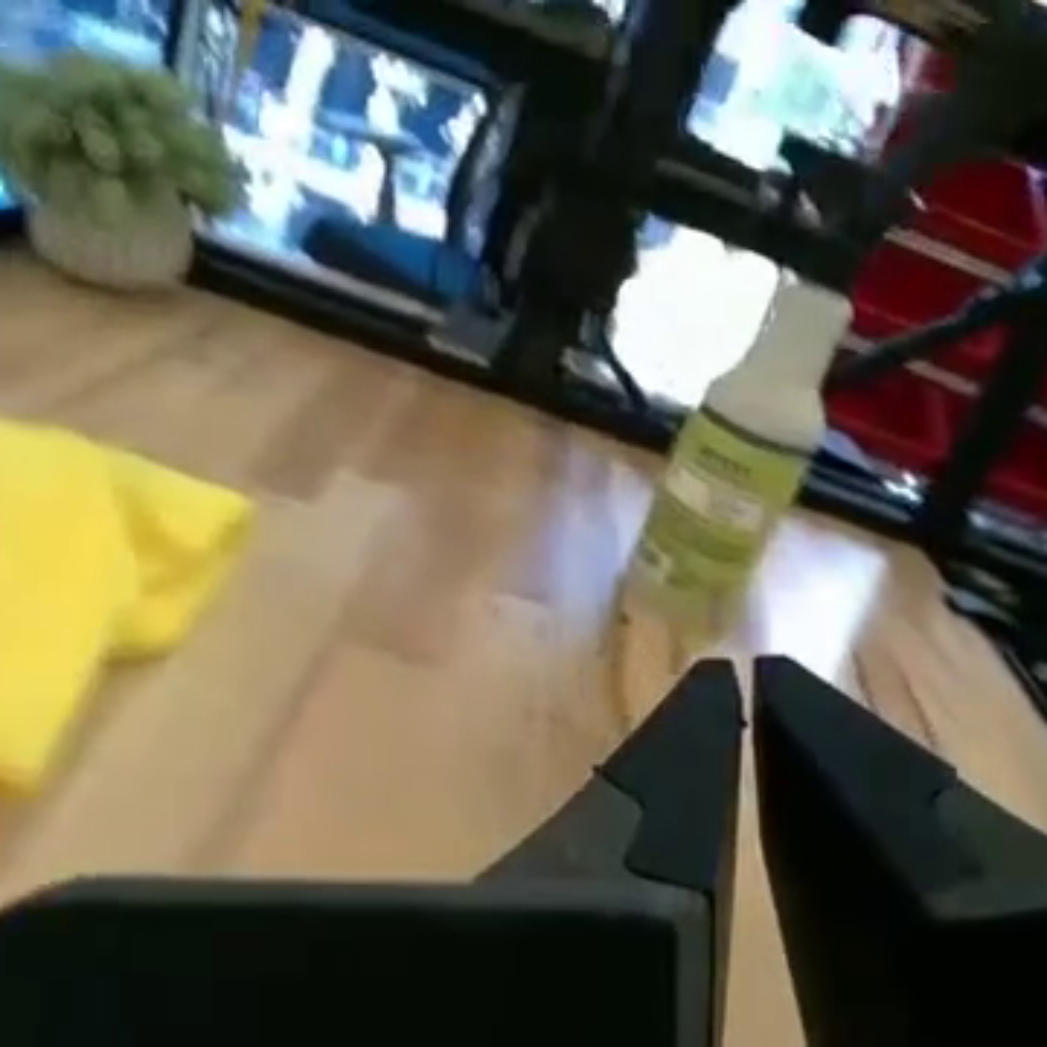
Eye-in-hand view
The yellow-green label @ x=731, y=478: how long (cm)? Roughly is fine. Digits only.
9
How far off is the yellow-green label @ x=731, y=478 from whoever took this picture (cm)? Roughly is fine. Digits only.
47
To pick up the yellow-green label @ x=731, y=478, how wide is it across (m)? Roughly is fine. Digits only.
0.06
